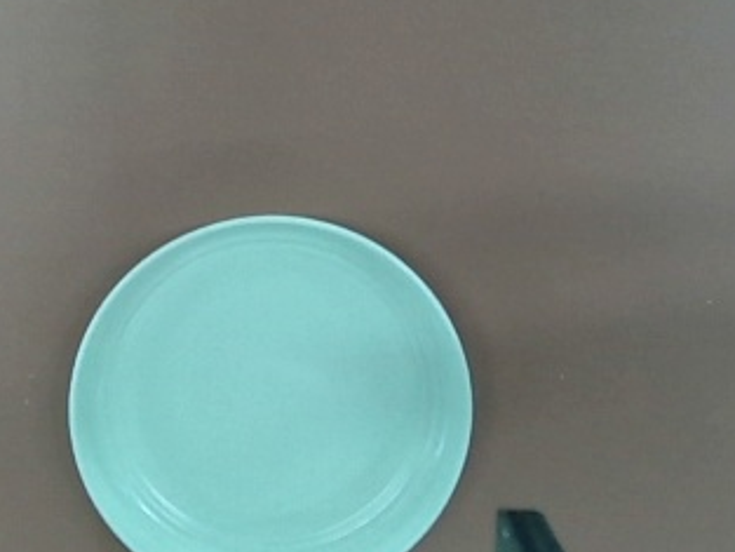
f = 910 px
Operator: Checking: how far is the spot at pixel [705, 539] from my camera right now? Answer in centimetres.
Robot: 51.3cm
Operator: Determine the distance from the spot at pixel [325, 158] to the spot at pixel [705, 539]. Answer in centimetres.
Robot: 28.9cm
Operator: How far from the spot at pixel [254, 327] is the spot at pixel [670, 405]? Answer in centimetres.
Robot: 22.2cm
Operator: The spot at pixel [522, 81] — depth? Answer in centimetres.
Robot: 45.6cm
